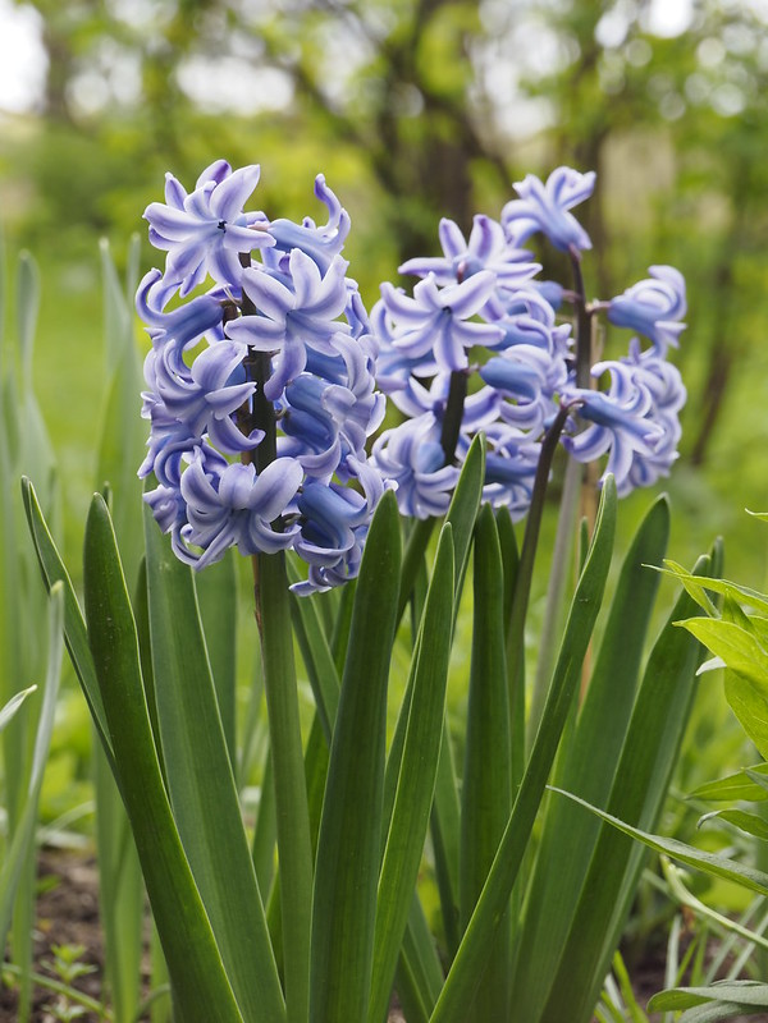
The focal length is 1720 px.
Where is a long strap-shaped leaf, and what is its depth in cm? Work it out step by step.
Pixel: (71, 613)
Opposite edges: (24, 477), (117, 776)
Apparent size = √((117 − 24)² + (776 − 477)²) = 313 px
Real size ≈ 8.1 cm
Depth = focal length × real size / apparent size = 1720 × 8.1 / 313 = 44.5 cm
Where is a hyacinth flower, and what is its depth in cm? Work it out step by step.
Pixel: (522, 362)
Opposite edges: (374, 444), (679, 275)
Apparent size = √((679 − 374)² + (444 − 275)²) = 349 px
Real size ≈ 10.1 cm
Depth = focal length × real size / apparent size = 1720 × 10.1 / 349 = 49.8 cm
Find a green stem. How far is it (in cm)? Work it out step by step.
Pixel: (284, 715)
Opposite edges: (246, 255), (304, 1022)
Apparent size = √((304 − 246)² + (1022 − 255)²) = 769 px
Real size ≈ 19.9 cm
Depth = focal length × real size / apparent size = 1720 × 19.9 / 769 = 44.5 cm
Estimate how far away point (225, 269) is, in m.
0.417
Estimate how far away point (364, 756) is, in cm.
42.7
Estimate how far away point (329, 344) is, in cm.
42.2
